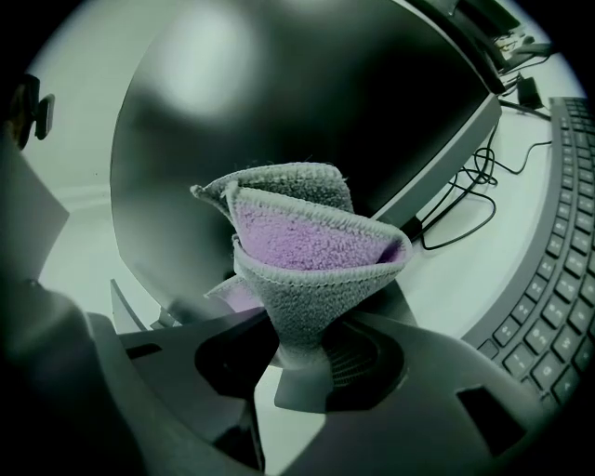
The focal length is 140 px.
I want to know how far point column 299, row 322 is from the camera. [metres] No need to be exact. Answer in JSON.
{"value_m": 0.08}
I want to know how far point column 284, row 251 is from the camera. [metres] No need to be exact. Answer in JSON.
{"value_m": 0.08}
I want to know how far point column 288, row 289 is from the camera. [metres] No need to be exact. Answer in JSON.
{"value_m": 0.07}
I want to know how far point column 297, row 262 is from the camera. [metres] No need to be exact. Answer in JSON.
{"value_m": 0.08}
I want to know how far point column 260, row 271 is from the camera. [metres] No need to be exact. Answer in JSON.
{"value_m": 0.07}
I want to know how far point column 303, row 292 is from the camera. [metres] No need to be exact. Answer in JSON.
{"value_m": 0.07}
